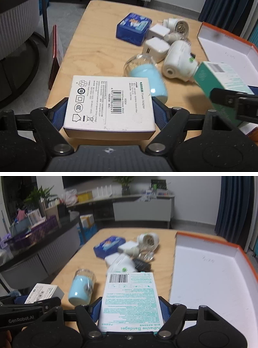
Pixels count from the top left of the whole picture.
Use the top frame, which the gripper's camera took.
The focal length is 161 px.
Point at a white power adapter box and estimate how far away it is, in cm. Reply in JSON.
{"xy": [110, 102], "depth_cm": 12.9}
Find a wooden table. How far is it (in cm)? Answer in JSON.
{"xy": [94, 37], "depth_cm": 32.5}
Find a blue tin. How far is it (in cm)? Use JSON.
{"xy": [133, 28], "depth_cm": 31.0}
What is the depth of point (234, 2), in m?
1.006
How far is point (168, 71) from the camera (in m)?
0.250
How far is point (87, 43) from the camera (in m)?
0.306
